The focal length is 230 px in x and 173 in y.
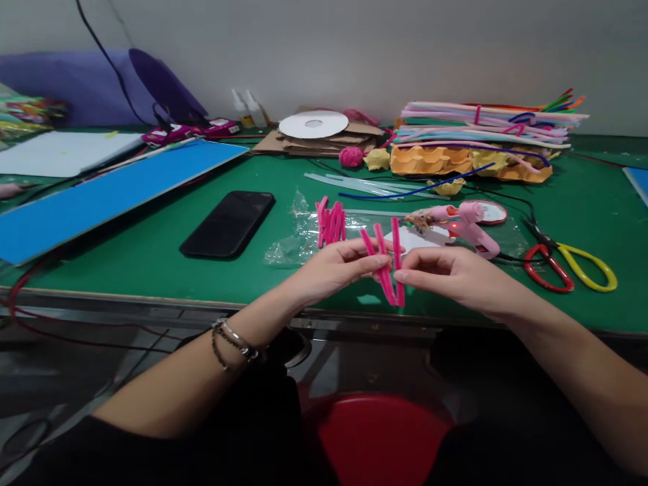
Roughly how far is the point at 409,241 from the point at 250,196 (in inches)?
10.94

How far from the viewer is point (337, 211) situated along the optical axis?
359mm

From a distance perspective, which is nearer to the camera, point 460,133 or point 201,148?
point 460,133

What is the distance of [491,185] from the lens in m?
0.386

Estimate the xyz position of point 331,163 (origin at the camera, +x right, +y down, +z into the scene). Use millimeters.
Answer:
(18, -224, 483)

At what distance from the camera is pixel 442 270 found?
8.12 inches

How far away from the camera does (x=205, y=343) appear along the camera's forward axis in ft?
0.704

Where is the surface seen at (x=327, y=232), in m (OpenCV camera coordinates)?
(0.007, -0.020, 0.336)

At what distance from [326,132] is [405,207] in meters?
0.280

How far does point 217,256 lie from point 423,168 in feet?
1.311

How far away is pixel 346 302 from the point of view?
0.899 ft

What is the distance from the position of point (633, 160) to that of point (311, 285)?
772mm

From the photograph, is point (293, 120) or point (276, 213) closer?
point (276, 213)

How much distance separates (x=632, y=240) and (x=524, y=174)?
0.209 metres

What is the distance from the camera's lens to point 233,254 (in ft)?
1.113

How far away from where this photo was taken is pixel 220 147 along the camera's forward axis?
0.535 meters

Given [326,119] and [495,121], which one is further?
[326,119]

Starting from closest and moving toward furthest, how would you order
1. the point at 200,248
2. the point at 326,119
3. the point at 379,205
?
1. the point at 200,248
2. the point at 379,205
3. the point at 326,119

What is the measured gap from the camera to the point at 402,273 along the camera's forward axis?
0.619 ft

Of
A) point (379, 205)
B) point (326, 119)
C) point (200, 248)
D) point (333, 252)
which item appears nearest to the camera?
point (333, 252)

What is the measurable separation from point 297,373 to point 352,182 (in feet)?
2.920

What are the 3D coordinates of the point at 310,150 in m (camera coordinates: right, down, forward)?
(-0.025, -0.262, 0.493)

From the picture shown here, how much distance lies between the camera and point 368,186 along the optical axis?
409mm
